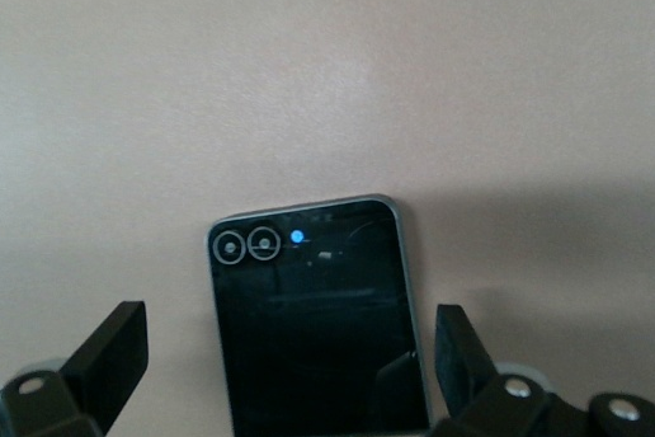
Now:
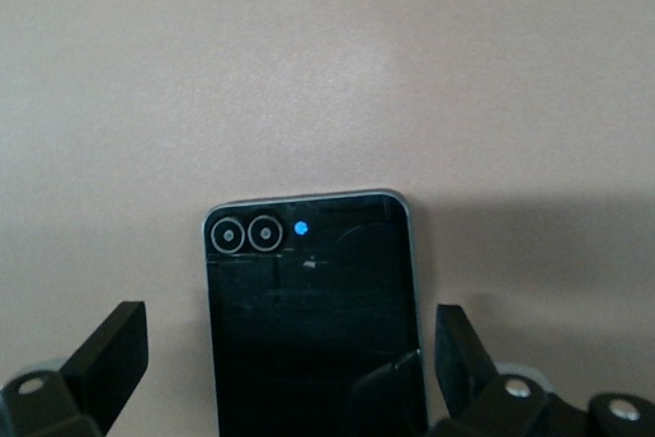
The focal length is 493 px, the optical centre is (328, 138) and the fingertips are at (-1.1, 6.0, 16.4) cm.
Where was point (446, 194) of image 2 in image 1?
[433, 195]
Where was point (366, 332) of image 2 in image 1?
[365, 330]
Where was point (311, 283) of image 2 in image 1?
[310, 288]
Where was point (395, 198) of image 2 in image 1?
[383, 203]
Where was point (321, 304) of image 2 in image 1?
[321, 307]
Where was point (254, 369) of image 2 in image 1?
[262, 371]
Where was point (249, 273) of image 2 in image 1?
[251, 282]
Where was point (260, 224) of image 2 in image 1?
[259, 235]
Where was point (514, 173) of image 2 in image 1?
[496, 171]
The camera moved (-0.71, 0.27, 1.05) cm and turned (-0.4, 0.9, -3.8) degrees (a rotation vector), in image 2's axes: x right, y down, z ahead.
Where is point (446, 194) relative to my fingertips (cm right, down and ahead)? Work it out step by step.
Same point in image 1: (433, 195)
Lens distortion: small
Corrected for the turn = (433, 195) rotated by (0.4, -0.9, 3.8) degrees = (421, 198)
Parallax in x = 421 - 446 = -25 px
Pixels from centre = 421 - 328 = 93 px
Depth = (focal length * move right - pixels from centre * move ahead) / parallax = (493 * (-0.71) - 93 * 1.05) / (-25) = (-350.03 - 97.65) / (-25) = -447.68 / (-25) = 17.9 cm
Right of the camera = (x - centre x) * depth / focal length = (446 - 328) * 17.9 / 493 = 4.3 cm
Down from the camera = (y - centre y) * depth / focal length = (194 - 138) * 17.9 / 493 = 2.0 cm
Offset = (right, down, depth) - fingertips = (4.3, 2.0, 17.9) - (-1.1, 6.0, 16.4) = (5.4, -4.0, 1.5) cm
Between the fingers? no
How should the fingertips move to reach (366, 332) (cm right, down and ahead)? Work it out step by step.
Same point in image 1: (365, 330)
Lens distortion: small
Corrected for the turn = (365, 330) rotated by (0.4, -0.9, 3.8) degrees = (344, 328)
Parallax in x = 344 - 366 = -22 px
Pixels from centre = 344 - 328 = 16 px
Depth = (focal length * move right - pixels from centre * move ahead) / parallax = (493 * (-0.71) - 16 * 1.05) / (-22) = (-350.03 - 16.8) / (-22) = -366.83 / (-22) = 16.7 cm
Right of the camera = (x - centre x) * depth / focal length = (366 - 328) * 16.7 / 493 = 1.3 cm
Down from the camera = (y - centre y) * depth / focal length = (332 - 138) * 16.7 / 493 = 6.6 cm
Offset = (right, down, depth) - fingertips = (1.3, 6.6, 16.7) - (-1.1, 6.0, 16.4) = (2.4, 0.6, 0.3) cm
Between the fingers? maybe
